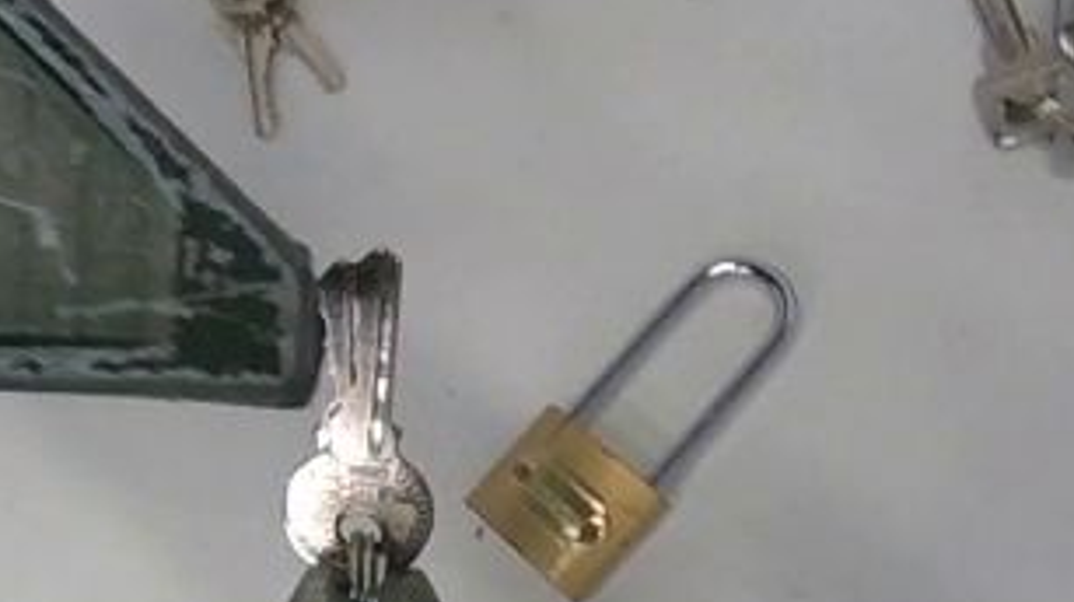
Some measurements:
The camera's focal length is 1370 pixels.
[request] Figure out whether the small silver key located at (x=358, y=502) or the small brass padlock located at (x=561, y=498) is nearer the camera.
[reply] the small silver key
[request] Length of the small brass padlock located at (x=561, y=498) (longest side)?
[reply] 7.5 centimetres
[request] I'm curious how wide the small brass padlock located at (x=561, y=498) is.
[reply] 2.5 centimetres
